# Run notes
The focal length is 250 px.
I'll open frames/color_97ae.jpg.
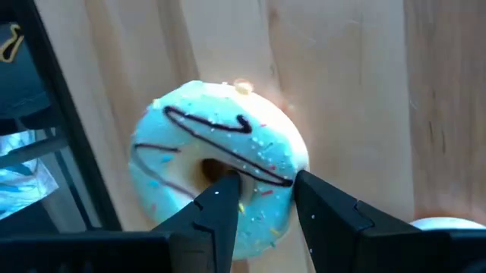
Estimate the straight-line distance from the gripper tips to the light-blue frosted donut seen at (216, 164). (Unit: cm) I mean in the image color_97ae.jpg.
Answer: 2.5 cm
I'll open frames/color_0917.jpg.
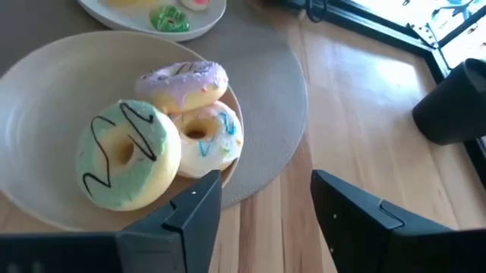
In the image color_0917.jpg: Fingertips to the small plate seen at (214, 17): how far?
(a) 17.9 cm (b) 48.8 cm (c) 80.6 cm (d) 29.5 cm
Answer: (d) 29.5 cm
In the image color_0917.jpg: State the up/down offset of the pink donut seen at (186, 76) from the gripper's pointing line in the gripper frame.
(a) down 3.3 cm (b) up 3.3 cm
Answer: (b) up 3.3 cm
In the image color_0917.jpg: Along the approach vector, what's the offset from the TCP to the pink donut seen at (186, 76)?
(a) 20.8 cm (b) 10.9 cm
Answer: (b) 10.9 cm
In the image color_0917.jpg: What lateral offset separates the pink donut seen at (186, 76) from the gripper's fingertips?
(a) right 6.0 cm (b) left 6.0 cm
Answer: (b) left 6.0 cm
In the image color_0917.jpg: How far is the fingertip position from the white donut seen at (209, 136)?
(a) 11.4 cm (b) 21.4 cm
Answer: (a) 11.4 cm
